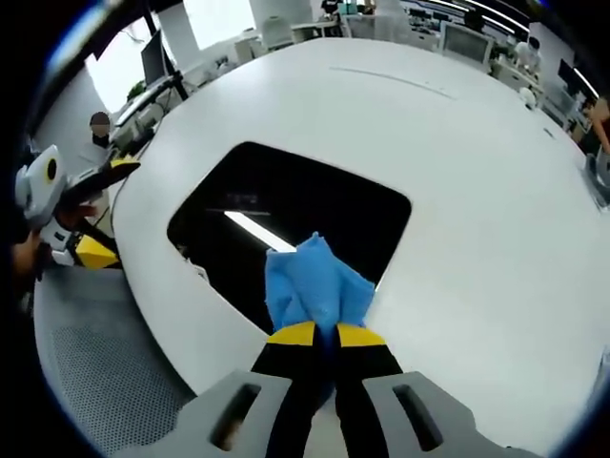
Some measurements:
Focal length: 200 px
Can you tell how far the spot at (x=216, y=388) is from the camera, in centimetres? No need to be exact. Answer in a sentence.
In this image, the depth of the spot at (x=216, y=388) is roughly 5 centimeters.

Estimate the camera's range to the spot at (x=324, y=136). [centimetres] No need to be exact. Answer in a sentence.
The camera sees the spot at (x=324, y=136) at a depth of 23 centimeters.

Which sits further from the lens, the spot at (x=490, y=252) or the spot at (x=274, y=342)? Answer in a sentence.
Ranking the spot at (x=274, y=342) and the spot at (x=490, y=252) by depth, the farther comes out as the spot at (x=490, y=252).

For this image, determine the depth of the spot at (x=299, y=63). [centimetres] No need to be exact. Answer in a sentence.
The photo places the spot at (x=299, y=63) at a depth of 43 centimeters.

